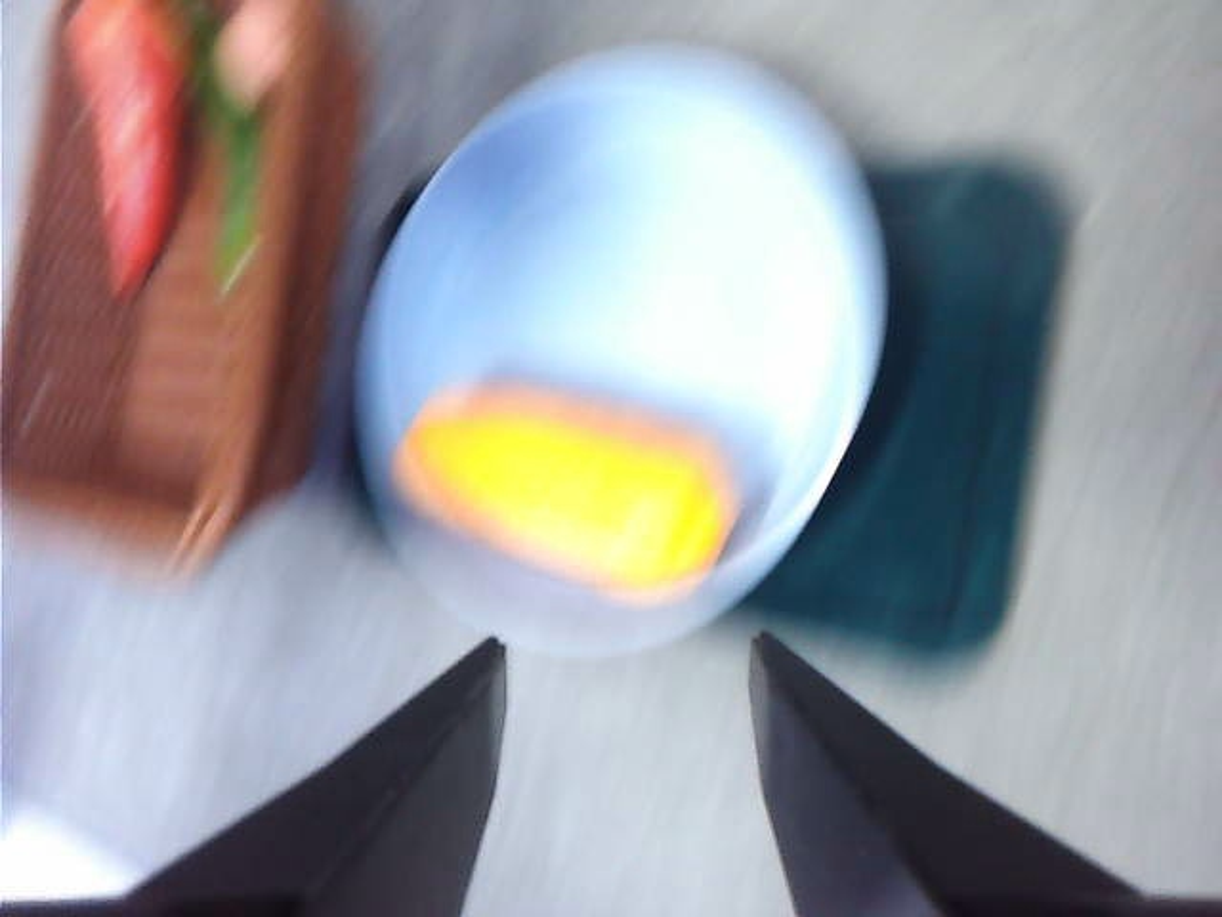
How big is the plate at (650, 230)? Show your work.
Real size ≈ 23.4 cm
Opposite edges: (478, 627), (755, 71)
Apparent size = √((755 − 478)² + (627 − 71)²) = 621 px
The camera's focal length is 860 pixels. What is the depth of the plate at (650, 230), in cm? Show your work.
Depth = focal length × real size / apparent size = 860 × 23.4 / 621 = 32.4 cm
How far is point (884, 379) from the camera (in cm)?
27.2
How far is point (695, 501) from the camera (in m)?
0.253
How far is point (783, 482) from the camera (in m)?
0.271
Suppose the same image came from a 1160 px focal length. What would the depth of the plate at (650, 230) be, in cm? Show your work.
Depth = focal length × real size / apparent size = 1160 × 23.4 / 621 = 43.7 cm
